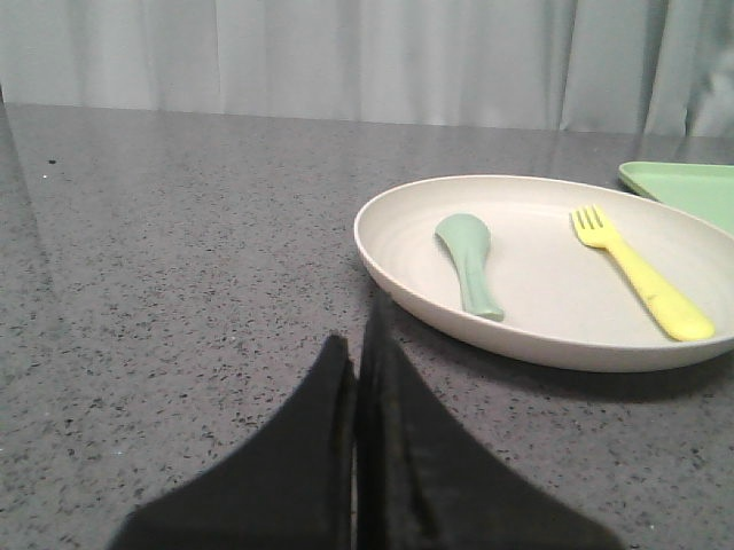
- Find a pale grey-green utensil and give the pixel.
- 468,260
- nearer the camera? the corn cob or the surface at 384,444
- I don't see a corn cob.
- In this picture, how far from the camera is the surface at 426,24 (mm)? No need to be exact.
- Its depth is about 698 mm.
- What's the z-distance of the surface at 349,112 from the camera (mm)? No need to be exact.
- Roughly 746 mm from the viewpoint.
